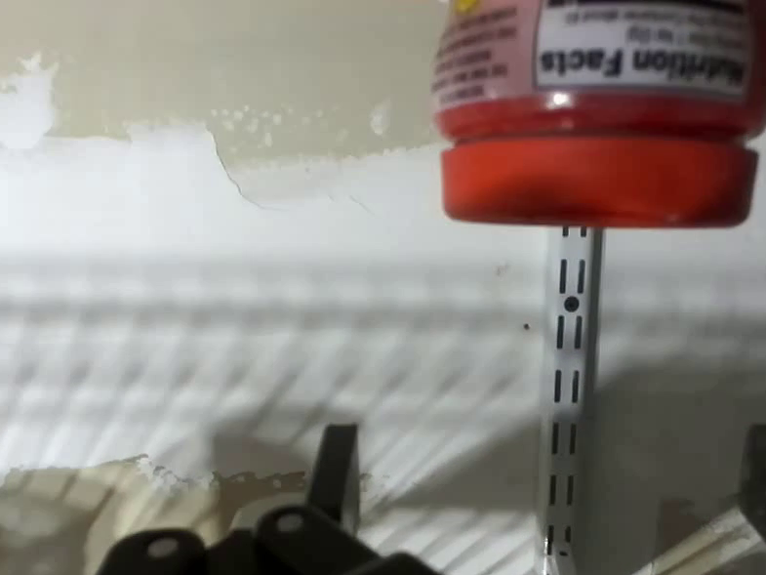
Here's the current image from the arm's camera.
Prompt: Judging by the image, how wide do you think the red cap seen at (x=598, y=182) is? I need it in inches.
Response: approx. 0.6 in

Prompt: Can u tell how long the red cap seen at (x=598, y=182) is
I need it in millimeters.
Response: approx. 59 mm

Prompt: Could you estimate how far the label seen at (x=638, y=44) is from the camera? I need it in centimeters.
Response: approx. 11.7 cm

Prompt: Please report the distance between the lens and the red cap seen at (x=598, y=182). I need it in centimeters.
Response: approx. 12.5 cm

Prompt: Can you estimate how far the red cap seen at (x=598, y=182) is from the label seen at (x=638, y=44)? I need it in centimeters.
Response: approx. 2.3 cm

